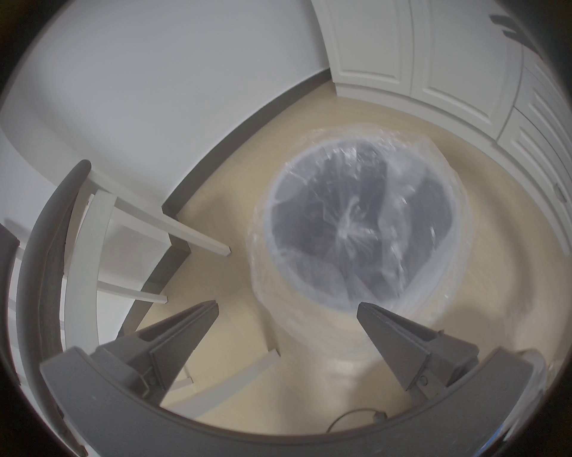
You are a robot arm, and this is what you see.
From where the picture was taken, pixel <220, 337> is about 0.380 metres away.
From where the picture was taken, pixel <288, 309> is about 0.357 metres away.
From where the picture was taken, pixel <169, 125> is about 0.449 metres away.
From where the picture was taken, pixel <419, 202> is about 0.150 metres away.
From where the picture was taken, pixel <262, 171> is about 0.583 metres away.
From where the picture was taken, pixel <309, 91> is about 0.763 metres away.
